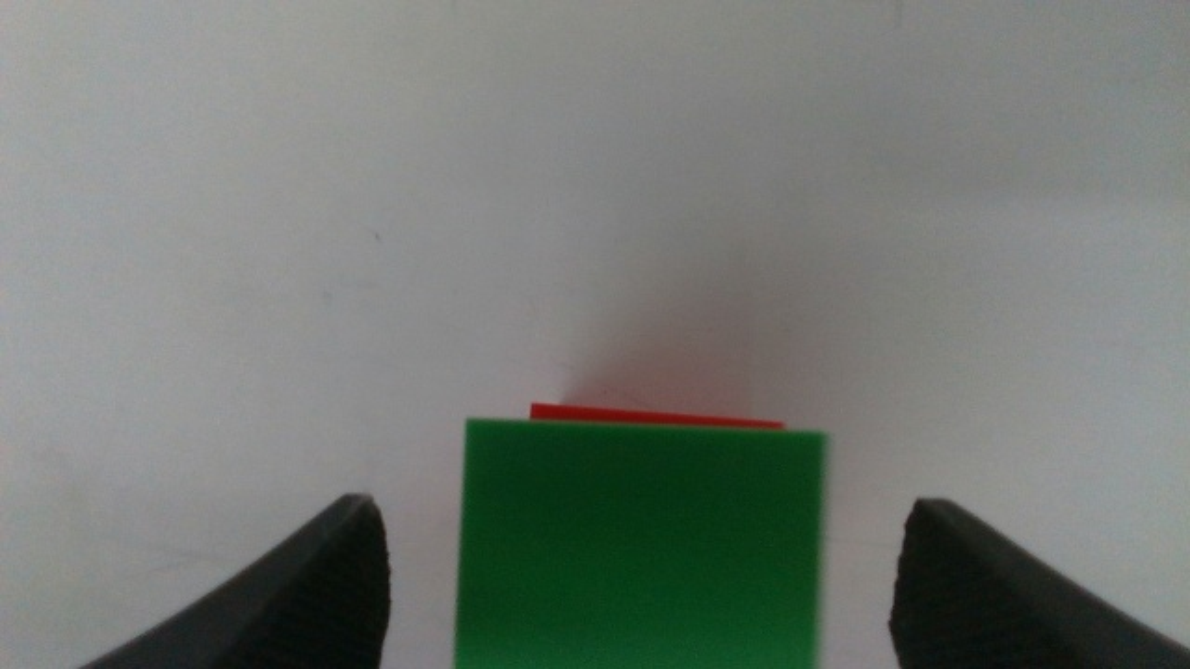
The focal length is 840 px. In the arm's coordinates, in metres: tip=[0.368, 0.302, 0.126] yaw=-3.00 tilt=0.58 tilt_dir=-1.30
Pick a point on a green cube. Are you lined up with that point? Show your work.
Green cube: pixel (640, 539)
Going straight down, the gripper lands at: (634, 564)
Error right in the image ≈ 0.000 m
Error up in the image ≈ 0.003 m
Image right, in the arm's axes = (cos(yaw), sin(yaw)) = (cos(-3.00), sin(-3.00)) = (-0.990, -0.141)
Image up, in the arm's axes = (-sin(yaw), cos(yaw)) = (0.141, -0.990)
Move = error right * image right + error up * image up = 0.000 * (-0.990, -0.141) + 0.003 * (0.141, -0.990) = (0.000, -0.003) m
Target = tip + move = (0.368, 0.302) + (0.000, -0.003) = (0.368, 0.299) m
Distance to move = sqrt(0.000^2 + (-0.003)^2) = 0.003 m
Lined up (within 0.02 m)? 0.003 < 0.02, so yes
